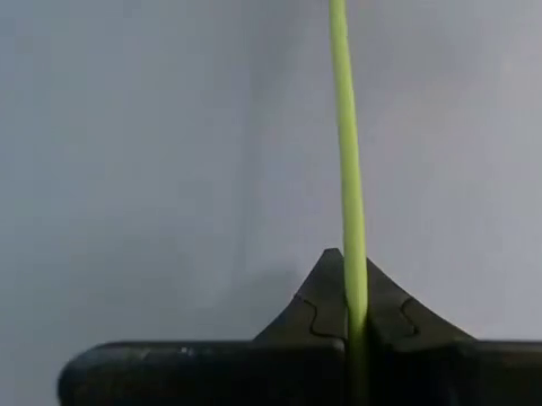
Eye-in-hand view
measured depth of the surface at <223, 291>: 13.9 cm.
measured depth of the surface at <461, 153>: 17.1 cm.
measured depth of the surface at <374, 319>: 6.6 cm.
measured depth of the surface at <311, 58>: 17.7 cm.
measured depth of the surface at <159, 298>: 13.6 cm.
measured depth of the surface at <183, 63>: 16.7 cm.
